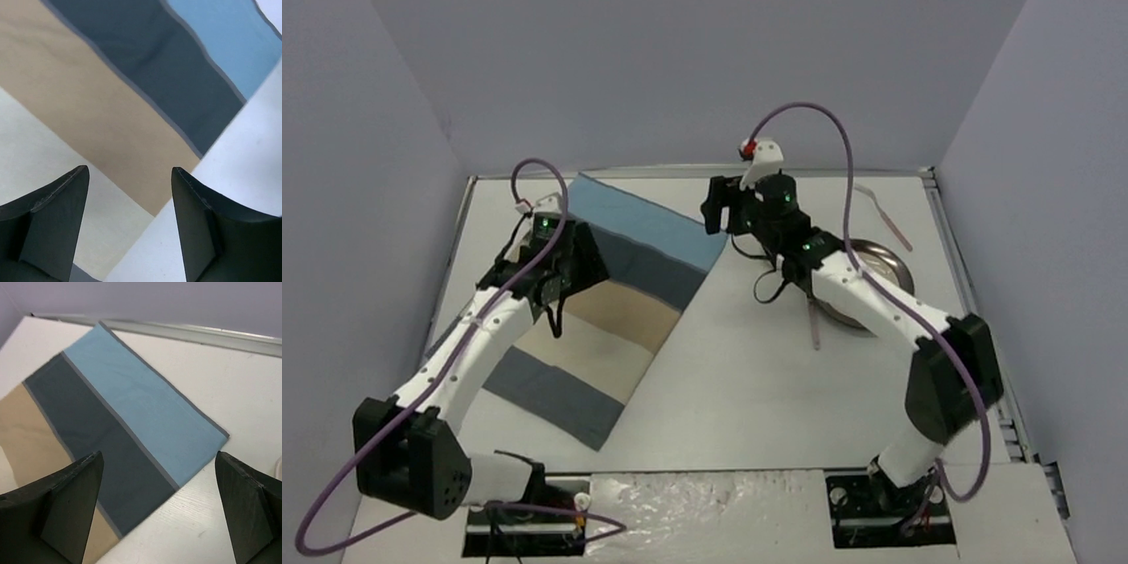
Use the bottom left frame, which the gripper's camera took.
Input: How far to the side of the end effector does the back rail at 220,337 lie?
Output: Maybe 12.4 cm to the right.
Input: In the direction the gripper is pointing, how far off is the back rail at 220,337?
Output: I'd say 36.4 cm.
